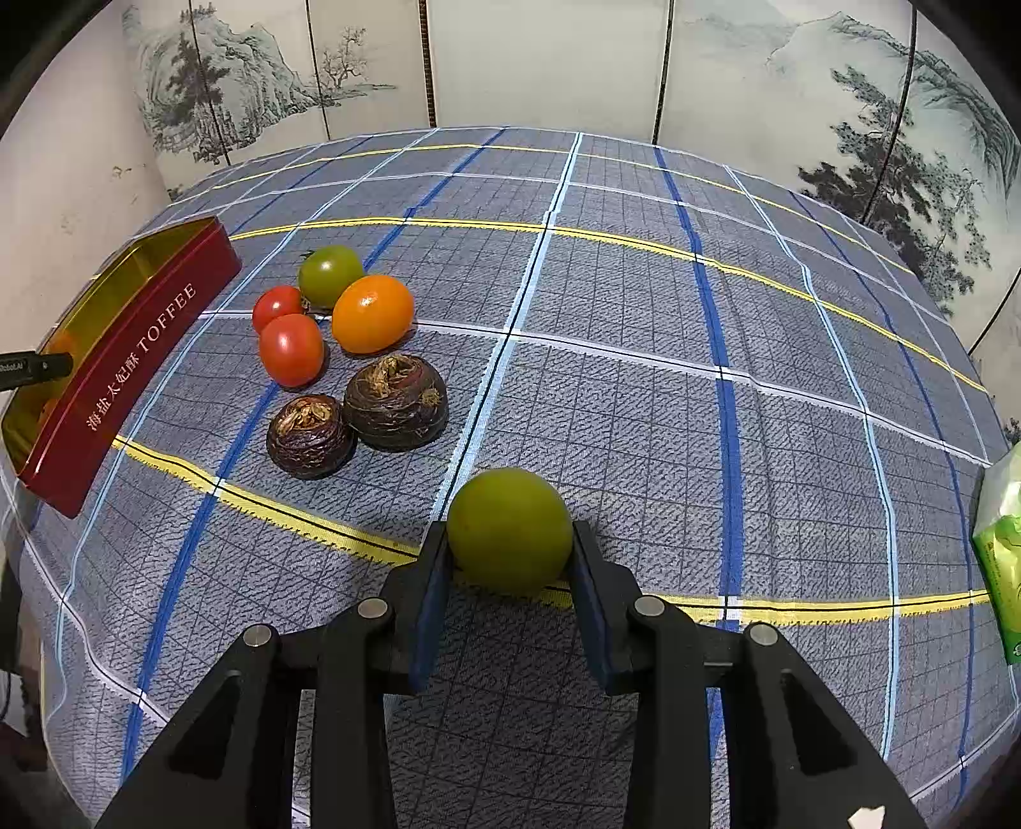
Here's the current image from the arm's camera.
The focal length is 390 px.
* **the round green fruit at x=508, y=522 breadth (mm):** 34
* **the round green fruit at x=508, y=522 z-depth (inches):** 4
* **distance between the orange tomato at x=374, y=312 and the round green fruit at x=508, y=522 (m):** 0.11
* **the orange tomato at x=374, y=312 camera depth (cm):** 16
